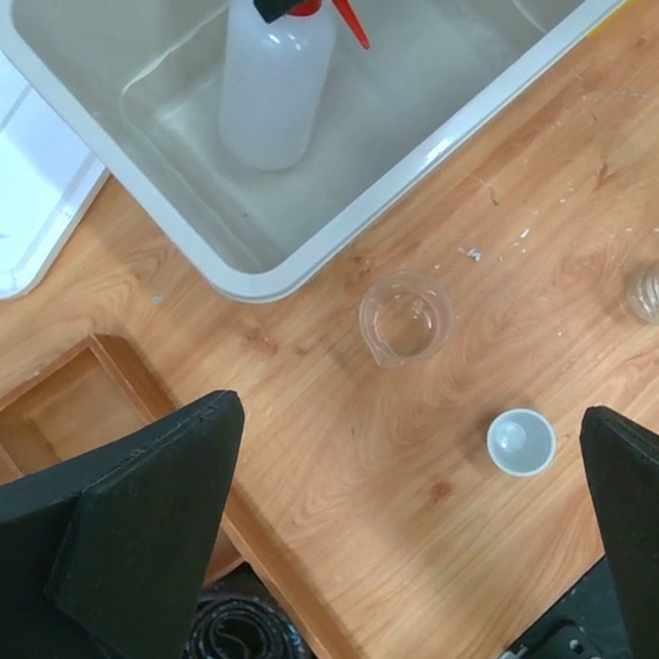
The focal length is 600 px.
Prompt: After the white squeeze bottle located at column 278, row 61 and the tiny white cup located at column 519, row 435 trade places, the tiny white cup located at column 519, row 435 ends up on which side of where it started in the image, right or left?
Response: left

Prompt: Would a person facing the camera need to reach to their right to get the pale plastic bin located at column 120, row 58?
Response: yes

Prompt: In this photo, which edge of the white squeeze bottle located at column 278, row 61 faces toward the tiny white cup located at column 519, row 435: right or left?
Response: right

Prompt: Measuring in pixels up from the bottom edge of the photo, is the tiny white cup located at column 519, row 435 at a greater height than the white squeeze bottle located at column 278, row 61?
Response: no

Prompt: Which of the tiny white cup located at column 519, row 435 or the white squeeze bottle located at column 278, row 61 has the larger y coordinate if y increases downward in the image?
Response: the tiny white cup

